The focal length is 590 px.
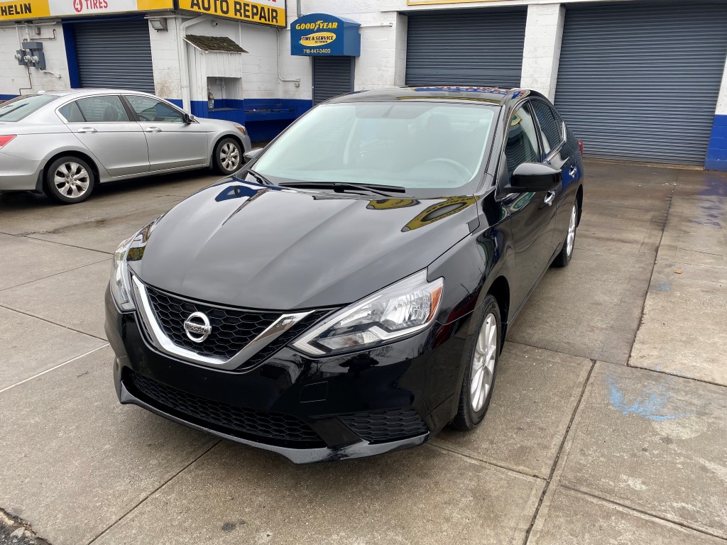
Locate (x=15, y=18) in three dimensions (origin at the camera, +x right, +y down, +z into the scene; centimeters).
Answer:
(-959, -700, 1616)

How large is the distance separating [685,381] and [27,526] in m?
3.43

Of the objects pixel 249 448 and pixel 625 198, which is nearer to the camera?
pixel 249 448

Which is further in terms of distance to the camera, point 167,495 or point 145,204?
point 145,204

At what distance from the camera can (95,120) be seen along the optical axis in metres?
8.27

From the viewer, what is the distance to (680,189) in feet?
32.4

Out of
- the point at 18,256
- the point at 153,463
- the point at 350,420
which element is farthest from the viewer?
the point at 18,256

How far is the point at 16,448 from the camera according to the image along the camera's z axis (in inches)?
109

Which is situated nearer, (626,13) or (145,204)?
(145,204)

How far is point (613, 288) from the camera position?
16.4 ft

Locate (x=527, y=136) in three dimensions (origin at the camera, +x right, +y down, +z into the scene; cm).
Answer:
(111, -92, 396)

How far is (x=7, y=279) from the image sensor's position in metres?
5.17

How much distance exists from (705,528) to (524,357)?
60.3 inches

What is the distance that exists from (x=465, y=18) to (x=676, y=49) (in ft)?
15.1

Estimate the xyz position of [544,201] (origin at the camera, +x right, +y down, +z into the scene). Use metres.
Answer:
(1.18, -0.46, 3.81)

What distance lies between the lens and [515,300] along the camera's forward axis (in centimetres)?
329

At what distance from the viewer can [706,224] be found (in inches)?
290

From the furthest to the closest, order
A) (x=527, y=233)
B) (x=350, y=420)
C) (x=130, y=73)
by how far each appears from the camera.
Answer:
(x=130, y=73), (x=527, y=233), (x=350, y=420)

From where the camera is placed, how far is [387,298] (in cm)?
228

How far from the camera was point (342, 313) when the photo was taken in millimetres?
2217

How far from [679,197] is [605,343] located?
20.9 feet

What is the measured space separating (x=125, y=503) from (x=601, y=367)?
2.74m

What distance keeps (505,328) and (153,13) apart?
43.3 ft
